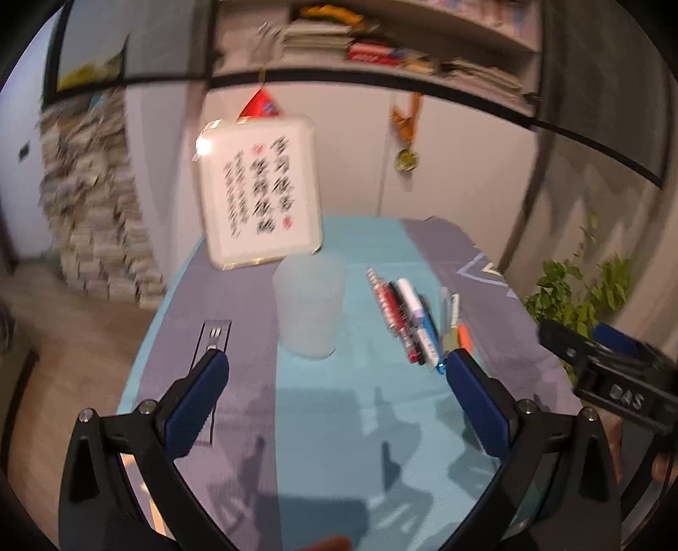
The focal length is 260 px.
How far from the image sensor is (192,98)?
19.18 inches

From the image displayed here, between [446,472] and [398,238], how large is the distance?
42.8 centimetres

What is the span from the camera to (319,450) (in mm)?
198

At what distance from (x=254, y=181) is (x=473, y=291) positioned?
1.327 ft

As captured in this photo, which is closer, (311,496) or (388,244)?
(311,496)

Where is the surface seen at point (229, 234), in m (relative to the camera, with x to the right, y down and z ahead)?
(-0.178, -0.068, 0.385)

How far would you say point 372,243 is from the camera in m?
0.491

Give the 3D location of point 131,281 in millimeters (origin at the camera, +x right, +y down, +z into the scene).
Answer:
(-963, 23, 916)

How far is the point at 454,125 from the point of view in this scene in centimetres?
61.2

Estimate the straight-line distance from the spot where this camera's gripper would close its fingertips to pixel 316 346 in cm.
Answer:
14.5

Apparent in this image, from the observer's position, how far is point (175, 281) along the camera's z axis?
35.8 centimetres

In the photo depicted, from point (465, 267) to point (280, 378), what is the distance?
37.7cm

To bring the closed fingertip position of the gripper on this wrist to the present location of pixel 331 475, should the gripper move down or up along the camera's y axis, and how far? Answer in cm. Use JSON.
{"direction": "down", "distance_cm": 14.0}

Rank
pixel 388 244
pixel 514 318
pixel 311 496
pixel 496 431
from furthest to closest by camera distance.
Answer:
pixel 388 244 → pixel 514 318 → pixel 311 496 → pixel 496 431

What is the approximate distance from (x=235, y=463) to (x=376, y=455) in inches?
5.09

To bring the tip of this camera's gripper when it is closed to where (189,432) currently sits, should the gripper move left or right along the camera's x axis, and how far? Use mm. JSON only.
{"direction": "left", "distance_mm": 52}

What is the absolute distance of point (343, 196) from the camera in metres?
0.746

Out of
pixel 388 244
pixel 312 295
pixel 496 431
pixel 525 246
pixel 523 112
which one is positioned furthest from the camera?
pixel 525 246

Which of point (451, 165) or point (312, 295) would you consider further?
point (451, 165)

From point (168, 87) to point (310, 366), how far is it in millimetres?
746

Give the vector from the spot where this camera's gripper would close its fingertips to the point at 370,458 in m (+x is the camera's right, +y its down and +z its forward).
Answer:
(0.027, 0.131, 0.064)

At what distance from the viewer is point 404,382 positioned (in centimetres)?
26.5

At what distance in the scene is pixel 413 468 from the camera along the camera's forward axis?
0.607 feet

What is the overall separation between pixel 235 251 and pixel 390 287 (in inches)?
9.83

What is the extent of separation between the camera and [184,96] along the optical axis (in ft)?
1.506

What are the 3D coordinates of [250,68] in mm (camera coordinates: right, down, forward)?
(-243, -560, 502)

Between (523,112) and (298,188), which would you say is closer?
(298,188)
